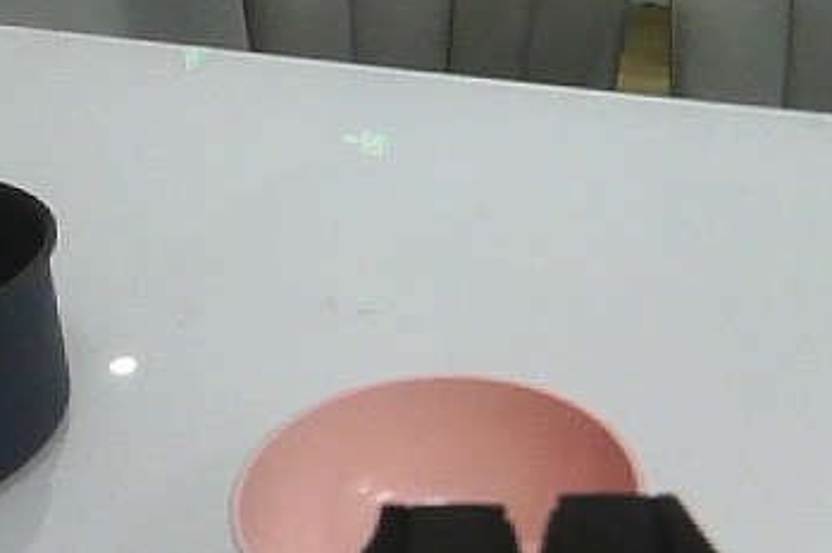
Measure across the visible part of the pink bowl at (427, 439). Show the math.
True size ≈ 13.5 cm
Edge pixels: (242, 551), (607, 426)
Apparent size = √((607 − 242)² + (551 − 426)²) = 386 px
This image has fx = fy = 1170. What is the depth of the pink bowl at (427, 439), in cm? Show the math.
Distance from the camera = focal length × true size ÷ apparent size = 1170 × 13.5 ÷ 386 = 40.9 cm
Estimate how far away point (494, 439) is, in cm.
43.8
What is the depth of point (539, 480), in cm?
43.2
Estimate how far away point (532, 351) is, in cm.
57.8
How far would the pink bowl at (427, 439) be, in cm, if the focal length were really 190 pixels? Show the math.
Distance from the camera = focal length × true size ÷ apparent size = 190 × 13.5 ÷ 386 = 6.6 cm
